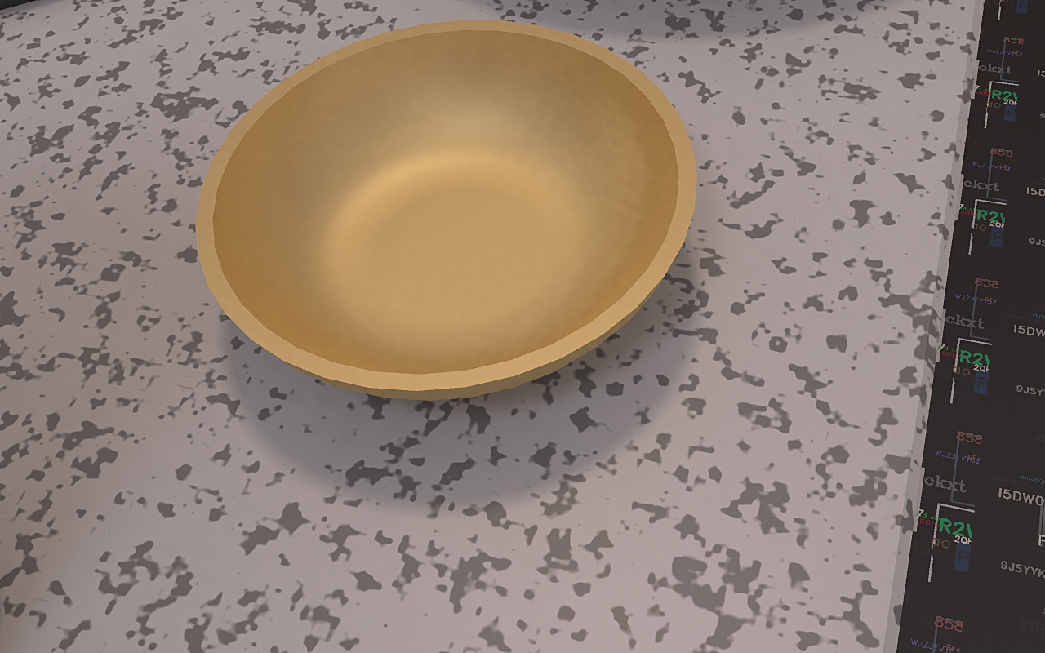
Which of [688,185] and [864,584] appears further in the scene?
[688,185]

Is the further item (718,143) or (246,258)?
(718,143)

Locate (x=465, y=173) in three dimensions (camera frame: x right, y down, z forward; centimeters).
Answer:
(-1.1, -2.9, 23.7)

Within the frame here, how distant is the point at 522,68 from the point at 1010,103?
3.894ft

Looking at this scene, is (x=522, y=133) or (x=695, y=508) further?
(x=522, y=133)

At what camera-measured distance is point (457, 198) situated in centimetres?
23.3

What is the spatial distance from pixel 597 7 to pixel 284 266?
0.10 m

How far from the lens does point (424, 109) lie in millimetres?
240

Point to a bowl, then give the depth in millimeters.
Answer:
(446, 208), 232 millimeters

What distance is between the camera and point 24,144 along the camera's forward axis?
26.0 cm

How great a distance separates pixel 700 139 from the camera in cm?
24.3

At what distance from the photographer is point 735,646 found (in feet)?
0.59

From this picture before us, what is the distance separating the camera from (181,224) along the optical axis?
0.793 feet

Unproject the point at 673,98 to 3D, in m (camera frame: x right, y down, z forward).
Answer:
(0.031, -0.046, 0.250)

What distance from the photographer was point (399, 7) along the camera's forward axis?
10.87 inches

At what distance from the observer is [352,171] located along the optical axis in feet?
0.78

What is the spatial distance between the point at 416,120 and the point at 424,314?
45mm

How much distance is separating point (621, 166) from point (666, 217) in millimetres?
22
